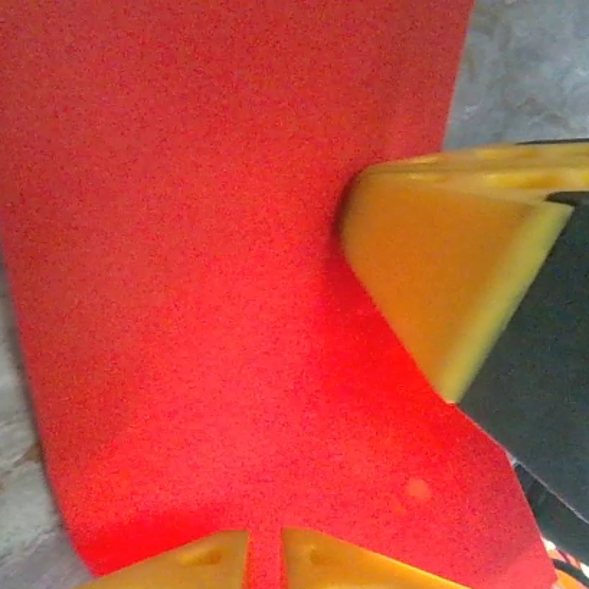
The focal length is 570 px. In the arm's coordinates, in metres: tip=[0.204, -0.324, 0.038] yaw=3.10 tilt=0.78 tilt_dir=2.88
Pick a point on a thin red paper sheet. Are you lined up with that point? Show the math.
Thin red paper sheet: at (223, 382)
Going straight down, the gripper lands at: (180, 484)
Gap right in the picture ≈ 0.011 m
Gap up in the picture ≈ 0.018 m
Picture right, in the arm's axes = (cos(yaw), sin(yaw)) = (cos(3.10), sin(3.10)) = (-0.999, 0.042)
Picture up, in the arm's axes = (-sin(yaw), cos(yaw)) = (-0.042, -0.999)
Move = gap right × picture right + gap up × picture up = 0.011 × (-0.999, 0.042) + 0.018 × (-0.042, -0.999) = (-0.012, -0.018) m
Goal = tip + move = (0.204, -0.324) + (-0.012, -0.018) = (0.192, -0.342) m
Distance to move = √((-0.012)² + (-0.018)²) = 0.022 m
Lined up (within 0.02 m)? 0.022 ≥ 0.02, so no
